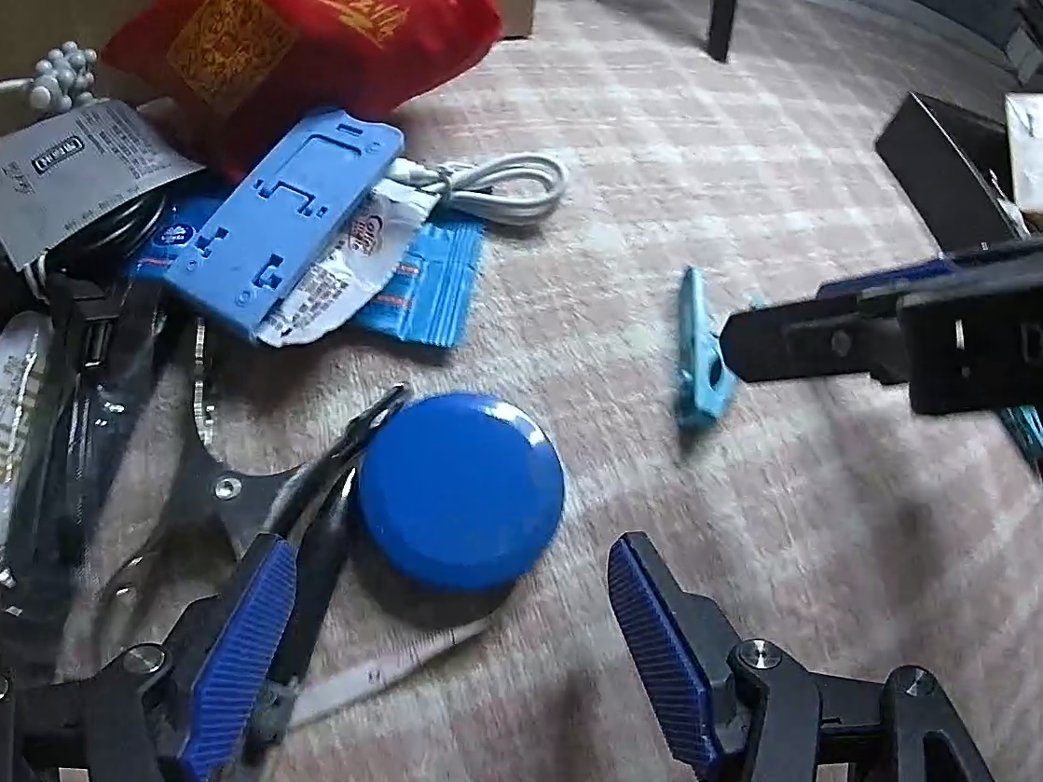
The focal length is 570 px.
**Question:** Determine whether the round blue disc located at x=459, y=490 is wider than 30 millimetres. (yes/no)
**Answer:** yes

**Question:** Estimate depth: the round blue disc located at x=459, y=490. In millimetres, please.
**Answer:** The estimated depth of the round blue disc located at x=459, y=490 from the camera is 128 millimetres.

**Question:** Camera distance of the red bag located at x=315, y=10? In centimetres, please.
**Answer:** The distance from the camera to the red bag located at x=315, y=10 is 14.0 centimetres.

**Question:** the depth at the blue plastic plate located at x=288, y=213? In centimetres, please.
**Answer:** Relative to the camera, the blue plastic plate located at x=288, y=213 sits at a depth of 14.5 centimetres.

